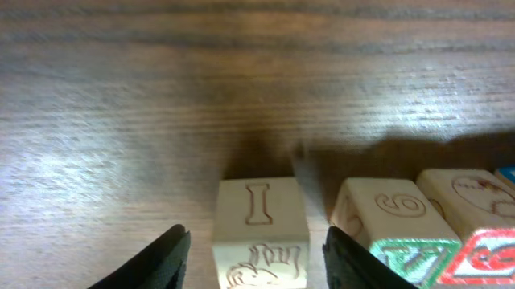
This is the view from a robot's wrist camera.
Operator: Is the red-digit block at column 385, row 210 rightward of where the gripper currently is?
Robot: yes
